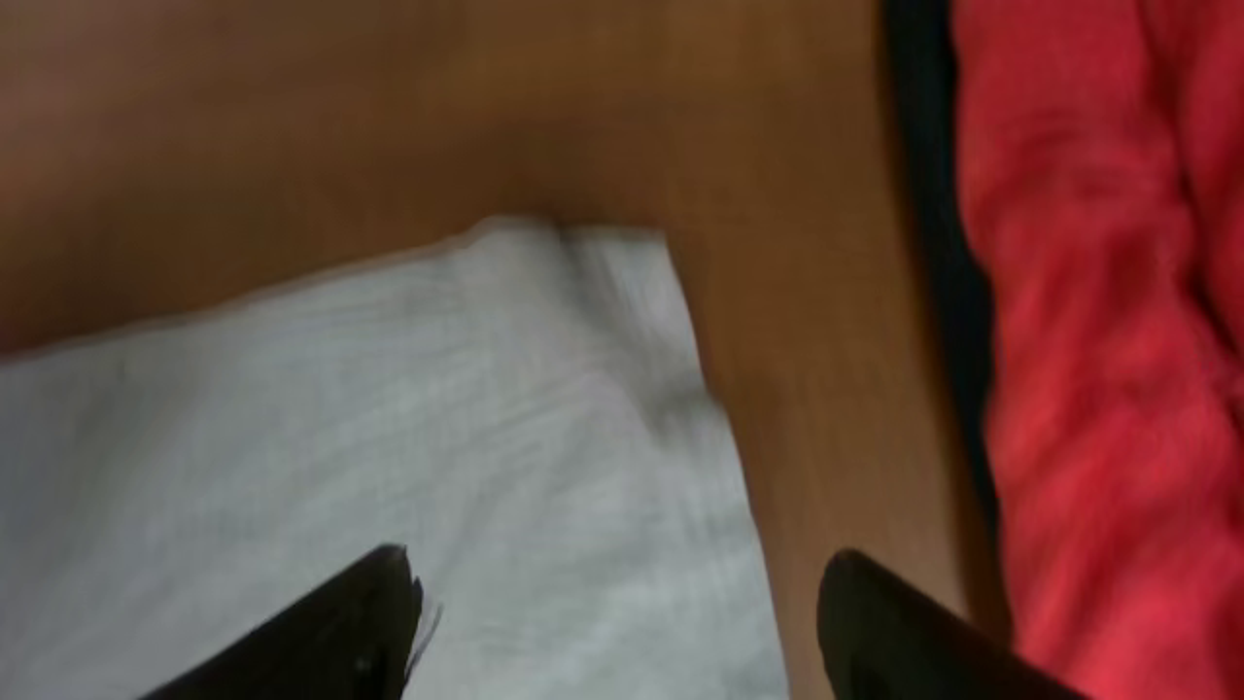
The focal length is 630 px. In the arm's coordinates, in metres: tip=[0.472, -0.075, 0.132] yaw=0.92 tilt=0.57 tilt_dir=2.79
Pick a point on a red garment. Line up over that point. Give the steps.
Red garment: pixel (1099, 78)
Spot straight below the gripper: (689, 488)
Offset right in the image: about 0.130 m
Offset up in the image: about 0.131 m
Image right, in the arm's axes = (cos(yaw), sin(yaw)) = (cos(0.92), sin(0.92)) = (0.606, 0.796)
Image up, in the arm's axes = (-sin(yaw), cos(yaw)) = (-0.796, 0.606)
Move = offset right * image right + offset up * image up = 0.130 * (0.606, 0.796) + 0.131 * (-0.796, 0.606) = (-0.025, 0.183) m
Goal = tip + move = (0.472, -0.075) + (-0.025, 0.183) = (0.447, 0.108) m
Length of the move = sqrt((-0.025)^2 + 0.183^2) = 0.185 m
Lined up before moving (within 0.02 m)? 0.185 >= 0.02, so no
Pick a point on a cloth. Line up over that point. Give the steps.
Cloth: pixel (448, 405)
Spot straight below the gripper: (689, 488)
Offset right in the image: about -0.097 m
Offset up in the image: about 0.029 m
Image right, in the arm's axes = (cos(yaw), sin(yaw)) = (cos(0.92), sin(0.92)) = (0.606, 0.796)
Image up, in the arm's axes = (-sin(yaw), cos(yaw)) = (-0.796, 0.606)
Move = offset right * image right + offset up * image up = -0.097 * (0.606, 0.796) + 0.029 * (-0.796, 0.606) = (-0.082, -0.060) m
Goal = tip + move = (0.472, -0.075) + (-0.082, -0.060) = (0.390, -0.135) m
Length of the move = sqrt((-0.082)^2 + (-0.060)^2) = 0.102 m
Lined up before moving (within 0.02 m)? 0.102 >= 0.02, so no
